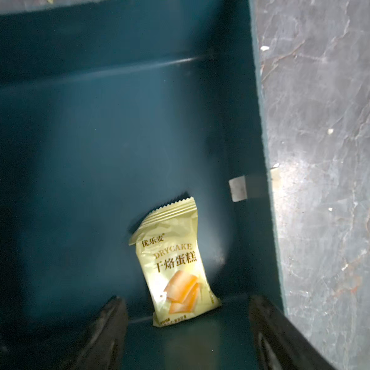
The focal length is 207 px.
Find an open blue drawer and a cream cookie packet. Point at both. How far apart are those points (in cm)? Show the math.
Open blue drawer: pixel (54, 144), depth ≈ 14.7 cm
Cream cookie packet: pixel (175, 265), depth ≈ 15.3 cm
Gap across the image ≈ 11.9 cm
Depth gap = 15.3 - 14.7 = 0.6 cm
Total distance = √(gap across the image² + depth gap²) = √(11.9² + 0.6²) = 11.9 cm
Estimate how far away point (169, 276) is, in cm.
15.4
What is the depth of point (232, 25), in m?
0.106
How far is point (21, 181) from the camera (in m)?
0.148
